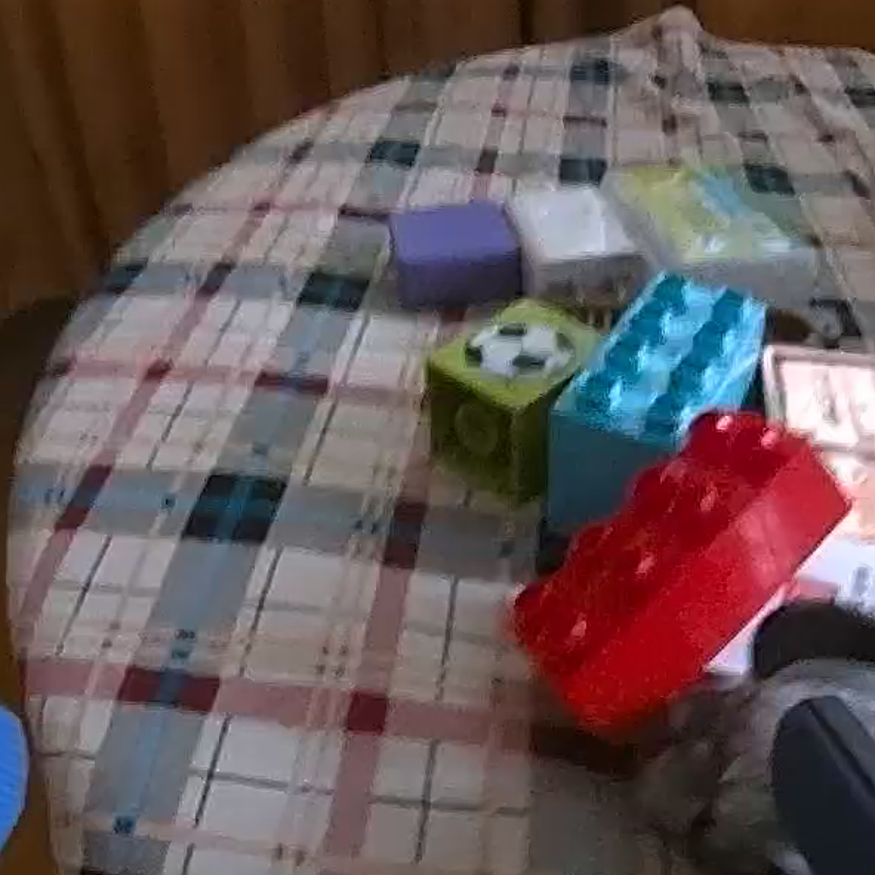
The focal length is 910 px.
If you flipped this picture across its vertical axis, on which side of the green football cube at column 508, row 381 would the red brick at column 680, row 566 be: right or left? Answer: Left
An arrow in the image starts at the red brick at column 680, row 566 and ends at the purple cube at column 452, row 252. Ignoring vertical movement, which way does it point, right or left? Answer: Left
